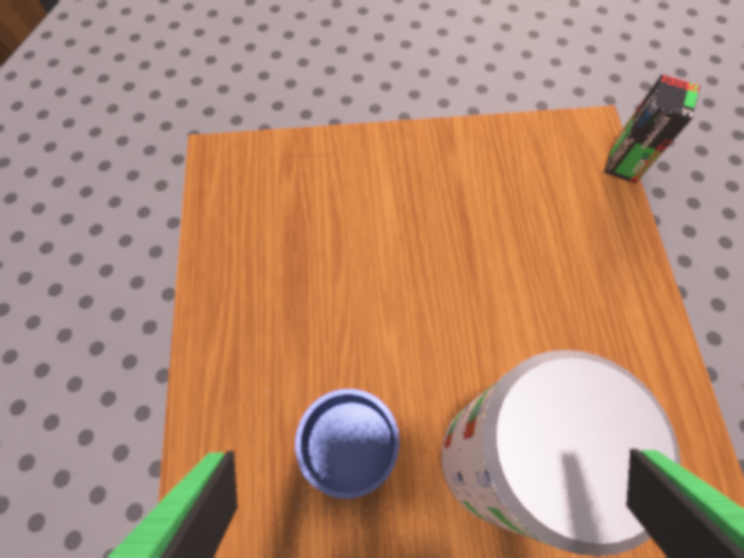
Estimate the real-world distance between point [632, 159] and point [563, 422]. About 23cm
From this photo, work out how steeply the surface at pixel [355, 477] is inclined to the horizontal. About 0°
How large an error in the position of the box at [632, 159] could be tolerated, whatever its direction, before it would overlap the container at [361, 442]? About 23cm
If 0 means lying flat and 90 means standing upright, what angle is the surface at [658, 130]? About 90°
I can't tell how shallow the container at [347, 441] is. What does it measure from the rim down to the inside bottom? About 3cm
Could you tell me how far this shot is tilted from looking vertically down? About 23°
